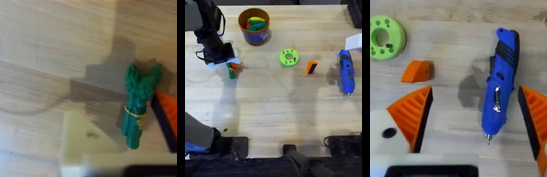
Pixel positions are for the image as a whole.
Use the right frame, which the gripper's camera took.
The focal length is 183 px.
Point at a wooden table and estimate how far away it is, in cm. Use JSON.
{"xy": [442, 17], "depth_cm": 37.7}
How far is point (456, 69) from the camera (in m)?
0.383
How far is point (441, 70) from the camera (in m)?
0.385
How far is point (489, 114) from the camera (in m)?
0.343
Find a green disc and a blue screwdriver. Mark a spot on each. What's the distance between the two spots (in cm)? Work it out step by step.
Green disc: pixel (382, 37), depth: about 38.5 cm
Blue screwdriver: pixel (500, 87), depth: about 33.7 cm
Offset in the image plane: about 26.2 cm
Depth offset = 38.5 - 33.7 = 4.8 cm
Total distance = sqrt(offset in the image plane^2 + depth offset^2) = sqrt(26.2^2 + 4.8^2) = 26.6 cm
